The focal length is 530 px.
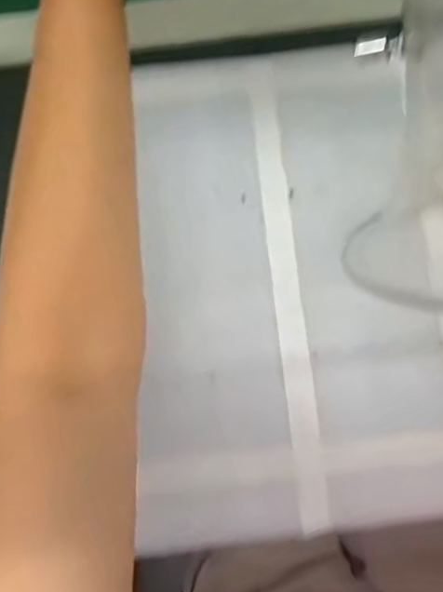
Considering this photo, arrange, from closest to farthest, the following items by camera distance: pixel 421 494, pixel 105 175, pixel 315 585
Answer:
1. pixel 105 175
2. pixel 421 494
3. pixel 315 585

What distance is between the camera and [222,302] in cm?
37.1

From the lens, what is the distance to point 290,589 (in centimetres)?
46.5

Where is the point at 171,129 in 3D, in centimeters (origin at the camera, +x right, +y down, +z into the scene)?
(-3.6, -12.2, 38.2)

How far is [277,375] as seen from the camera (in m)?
0.363

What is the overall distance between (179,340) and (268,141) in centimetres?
15.6

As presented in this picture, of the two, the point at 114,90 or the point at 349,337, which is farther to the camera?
the point at 349,337

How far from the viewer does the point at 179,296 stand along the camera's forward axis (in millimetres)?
371

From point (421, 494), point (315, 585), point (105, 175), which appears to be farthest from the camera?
point (315, 585)

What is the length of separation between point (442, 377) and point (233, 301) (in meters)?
0.151

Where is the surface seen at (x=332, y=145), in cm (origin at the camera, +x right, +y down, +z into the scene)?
(8.0, -10.8, 37.2)

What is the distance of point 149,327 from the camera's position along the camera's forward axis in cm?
36.3

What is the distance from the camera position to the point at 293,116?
375mm

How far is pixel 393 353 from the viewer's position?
360 mm

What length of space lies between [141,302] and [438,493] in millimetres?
231

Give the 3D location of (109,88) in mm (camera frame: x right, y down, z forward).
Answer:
(-60, -110, 278)

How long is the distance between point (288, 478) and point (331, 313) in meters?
0.113

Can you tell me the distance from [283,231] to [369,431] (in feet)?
0.487

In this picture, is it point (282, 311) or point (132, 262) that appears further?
point (282, 311)

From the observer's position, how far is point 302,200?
376mm

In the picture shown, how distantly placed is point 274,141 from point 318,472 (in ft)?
0.758

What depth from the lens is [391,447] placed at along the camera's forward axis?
14.02 inches

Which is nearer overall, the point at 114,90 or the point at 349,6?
the point at 114,90
